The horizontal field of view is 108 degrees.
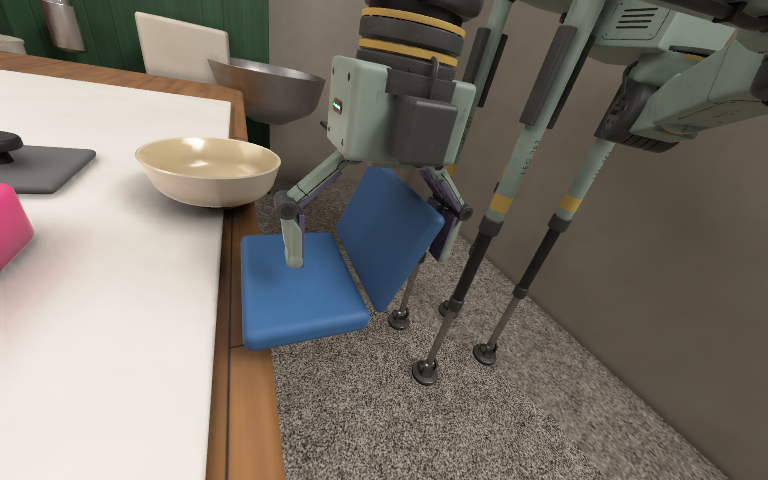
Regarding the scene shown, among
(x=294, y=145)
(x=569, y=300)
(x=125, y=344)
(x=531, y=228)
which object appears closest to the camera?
(x=125, y=344)

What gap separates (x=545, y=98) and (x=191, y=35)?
4.403 feet

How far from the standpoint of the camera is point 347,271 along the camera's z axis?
11.16 inches

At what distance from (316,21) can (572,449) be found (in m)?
2.487

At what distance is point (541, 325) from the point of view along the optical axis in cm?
142.2

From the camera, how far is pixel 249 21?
149.8 cm

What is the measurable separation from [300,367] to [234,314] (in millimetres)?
838

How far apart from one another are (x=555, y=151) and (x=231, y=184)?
1557mm

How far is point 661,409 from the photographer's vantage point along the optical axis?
1.102 metres

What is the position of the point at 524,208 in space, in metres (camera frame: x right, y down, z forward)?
(0.792, -0.178, 1.599)

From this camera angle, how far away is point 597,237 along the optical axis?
50.12 inches

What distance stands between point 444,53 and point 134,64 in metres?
1.957

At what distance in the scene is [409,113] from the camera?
0.153 metres

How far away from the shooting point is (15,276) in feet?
0.748

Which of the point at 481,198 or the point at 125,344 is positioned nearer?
the point at 125,344

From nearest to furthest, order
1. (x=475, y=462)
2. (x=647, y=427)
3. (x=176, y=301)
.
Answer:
(x=176, y=301) → (x=475, y=462) → (x=647, y=427)

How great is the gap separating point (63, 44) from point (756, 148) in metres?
2.529

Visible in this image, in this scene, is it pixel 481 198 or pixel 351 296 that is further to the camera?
pixel 481 198

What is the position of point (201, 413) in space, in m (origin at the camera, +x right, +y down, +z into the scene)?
(-0.112, 0.106, 0.174)

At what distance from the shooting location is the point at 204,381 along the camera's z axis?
7.46 inches

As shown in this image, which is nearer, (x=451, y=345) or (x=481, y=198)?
(x=451, y=345)

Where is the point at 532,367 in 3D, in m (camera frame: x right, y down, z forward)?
(0.621, 0.533, 1.186)

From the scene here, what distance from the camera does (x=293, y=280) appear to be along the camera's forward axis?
10.08 inches
